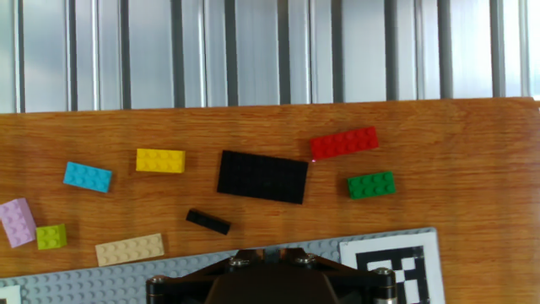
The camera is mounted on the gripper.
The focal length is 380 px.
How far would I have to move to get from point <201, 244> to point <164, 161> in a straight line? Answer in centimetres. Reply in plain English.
Going straight from point <201, 244> to point <164, 161> covers 6.8 centimetres.
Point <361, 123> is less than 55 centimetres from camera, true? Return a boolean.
True
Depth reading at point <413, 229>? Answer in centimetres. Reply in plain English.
The scene depth at point <413, 229> is 28.4 centimetres.
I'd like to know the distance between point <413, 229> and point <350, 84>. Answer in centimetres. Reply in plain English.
The distance from point <413, 229> to point <350, 84> is 11.8 centimetres.
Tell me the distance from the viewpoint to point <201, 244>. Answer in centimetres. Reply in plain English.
In this image, the depth of point <201, 244> is roughly 28.5 centimetres.
